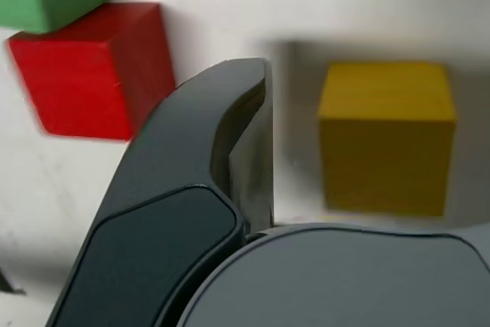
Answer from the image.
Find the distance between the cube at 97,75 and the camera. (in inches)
~5.5 in.
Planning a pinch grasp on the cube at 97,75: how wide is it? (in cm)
~5.4 cm.
